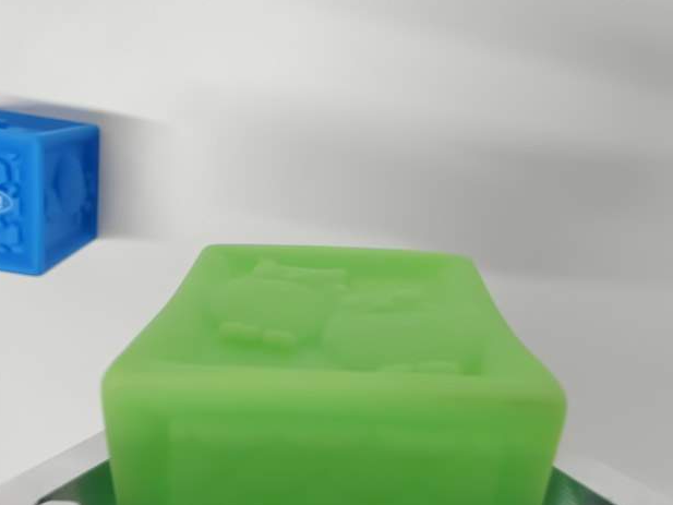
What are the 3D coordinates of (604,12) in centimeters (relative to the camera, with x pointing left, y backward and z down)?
(-11.1, -23.0, -10.0)

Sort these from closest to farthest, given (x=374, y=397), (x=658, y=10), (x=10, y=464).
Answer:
(x=374, y=397) < (x=658, y=10) < (x=10, y=464)

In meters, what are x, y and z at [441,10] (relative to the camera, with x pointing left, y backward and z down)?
(-0.044, -0.231, -0.101)

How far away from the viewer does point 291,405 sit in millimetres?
69

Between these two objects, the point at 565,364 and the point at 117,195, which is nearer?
the point at 117,195

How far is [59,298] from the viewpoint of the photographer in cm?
26.9

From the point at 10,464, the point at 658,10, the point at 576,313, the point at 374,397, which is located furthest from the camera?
the point at 10,464

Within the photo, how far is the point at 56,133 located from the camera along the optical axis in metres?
0.209

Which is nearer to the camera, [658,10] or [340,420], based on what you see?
[340,420]

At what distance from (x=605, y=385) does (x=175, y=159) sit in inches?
9.30

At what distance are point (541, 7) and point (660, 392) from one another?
7.69 inches

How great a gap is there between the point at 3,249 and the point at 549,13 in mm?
235

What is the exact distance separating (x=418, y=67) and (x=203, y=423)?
20.2cm

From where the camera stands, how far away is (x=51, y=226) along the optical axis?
0.215m

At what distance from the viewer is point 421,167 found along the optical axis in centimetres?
24.9

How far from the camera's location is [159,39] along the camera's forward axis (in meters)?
0.235

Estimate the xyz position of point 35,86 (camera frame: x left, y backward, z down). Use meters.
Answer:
(0.130, -0.242, -0.072)

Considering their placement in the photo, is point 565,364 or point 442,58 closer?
point 442,58

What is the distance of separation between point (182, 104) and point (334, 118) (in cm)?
6.6

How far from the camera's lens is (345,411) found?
6.9 cm

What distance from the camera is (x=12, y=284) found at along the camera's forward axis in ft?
0.878

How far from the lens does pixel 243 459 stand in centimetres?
7.2

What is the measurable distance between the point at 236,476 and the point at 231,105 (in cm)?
19.6
